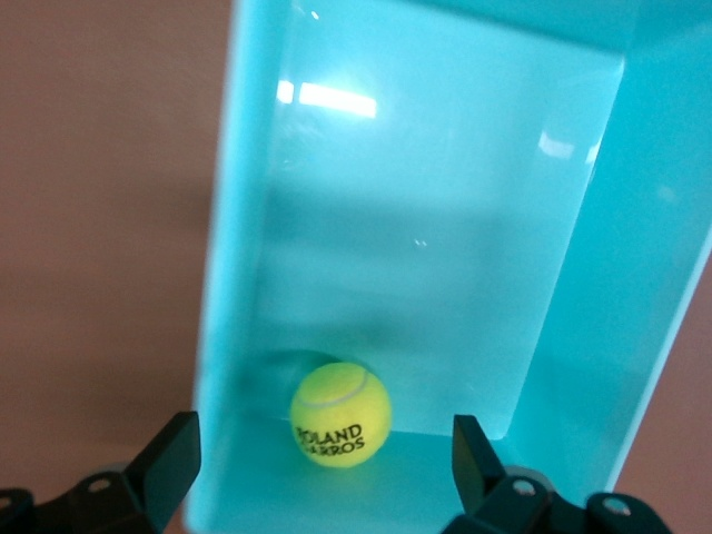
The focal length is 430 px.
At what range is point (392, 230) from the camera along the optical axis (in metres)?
0.296

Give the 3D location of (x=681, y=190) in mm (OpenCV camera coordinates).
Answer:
(174, -42, 231)

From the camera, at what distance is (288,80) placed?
26.2 centimetres

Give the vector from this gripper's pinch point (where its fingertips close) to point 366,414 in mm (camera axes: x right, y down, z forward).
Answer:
(16, 32, 106)

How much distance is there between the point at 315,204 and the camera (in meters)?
0.285

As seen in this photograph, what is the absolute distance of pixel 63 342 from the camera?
0.956 ft

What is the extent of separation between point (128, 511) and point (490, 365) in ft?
0.929

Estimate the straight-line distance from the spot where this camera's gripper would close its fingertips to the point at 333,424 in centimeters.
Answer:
10.8

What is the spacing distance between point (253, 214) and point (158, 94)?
0.296 feet

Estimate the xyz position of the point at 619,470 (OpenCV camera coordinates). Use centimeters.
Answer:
(15.1, 11.7, 24.7)

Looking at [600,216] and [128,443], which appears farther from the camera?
[128,443]

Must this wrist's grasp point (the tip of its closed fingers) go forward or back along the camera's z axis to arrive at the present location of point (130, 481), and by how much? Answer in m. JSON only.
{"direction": "back", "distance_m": 0.052}

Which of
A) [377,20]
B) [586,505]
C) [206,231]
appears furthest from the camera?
[206,231]

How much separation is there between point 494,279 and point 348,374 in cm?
12.6

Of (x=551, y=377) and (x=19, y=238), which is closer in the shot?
(x=19, y=238)

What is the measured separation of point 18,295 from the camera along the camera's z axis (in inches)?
11.00

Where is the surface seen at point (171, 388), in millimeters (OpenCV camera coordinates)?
(-135, 87, 309)

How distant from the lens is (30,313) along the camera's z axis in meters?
0.284

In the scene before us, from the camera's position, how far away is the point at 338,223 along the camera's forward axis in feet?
0.951

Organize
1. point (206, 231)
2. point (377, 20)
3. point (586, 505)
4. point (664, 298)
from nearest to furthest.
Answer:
point (586, 505), point (664, 298), point (377, 20), point (206, 231)

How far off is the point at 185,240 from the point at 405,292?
154 mm

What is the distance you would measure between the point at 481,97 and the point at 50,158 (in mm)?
272

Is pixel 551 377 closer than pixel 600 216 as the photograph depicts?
No

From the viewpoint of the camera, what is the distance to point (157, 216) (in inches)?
10.88

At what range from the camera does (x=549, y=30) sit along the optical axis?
26.6 cm

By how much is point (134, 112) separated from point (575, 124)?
0.935 ft

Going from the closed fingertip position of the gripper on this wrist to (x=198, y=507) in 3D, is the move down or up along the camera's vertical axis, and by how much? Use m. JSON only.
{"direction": "down", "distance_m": 0.070}
